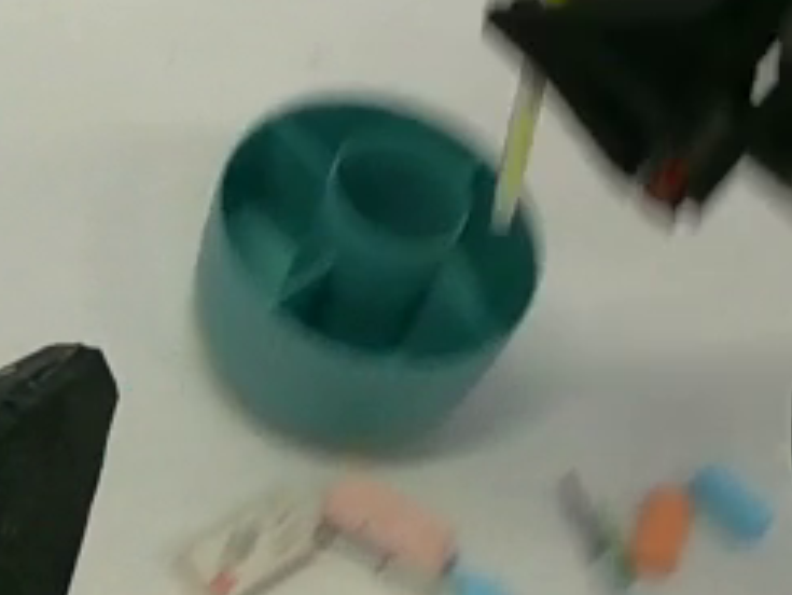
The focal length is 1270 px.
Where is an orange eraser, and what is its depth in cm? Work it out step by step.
Location: (664, 525)
Opposite edges: (647, 577), (674, 488)
Size in pixels = sqrt((674 - 647)^2 + (577 - 488)^2) = 93 px
True size ≈ 4.6 cm
Distance from the camera = focal length * true size / size in pixels = 1270 * 4.6 / 93 = 62.8 cm
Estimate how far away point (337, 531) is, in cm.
54.5
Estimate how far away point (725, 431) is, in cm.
67.7
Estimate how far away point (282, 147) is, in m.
0.574
